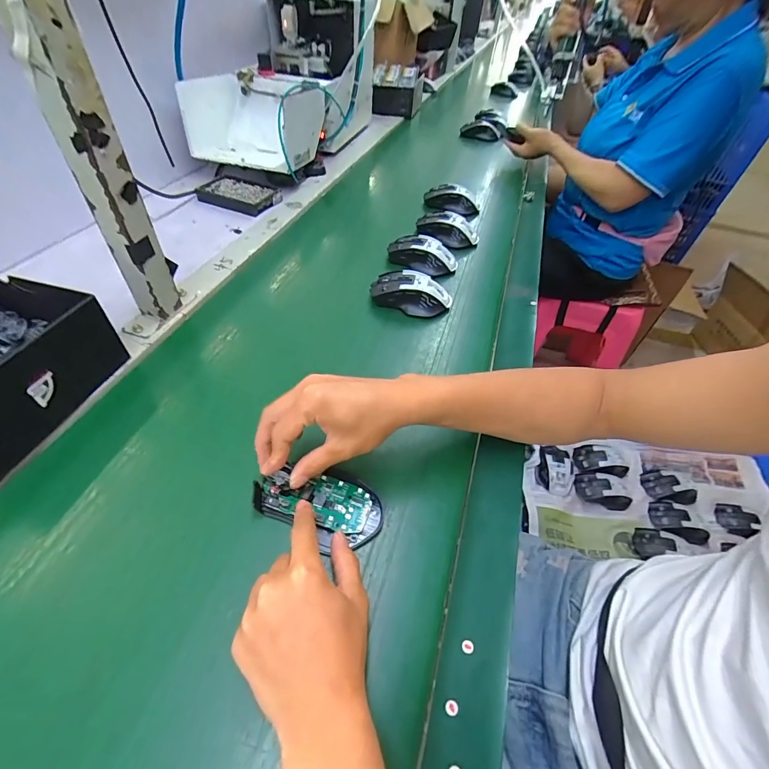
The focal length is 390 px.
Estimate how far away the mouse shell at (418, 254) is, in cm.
63.9
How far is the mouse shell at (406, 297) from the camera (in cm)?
56.4
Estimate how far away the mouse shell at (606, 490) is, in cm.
79.1
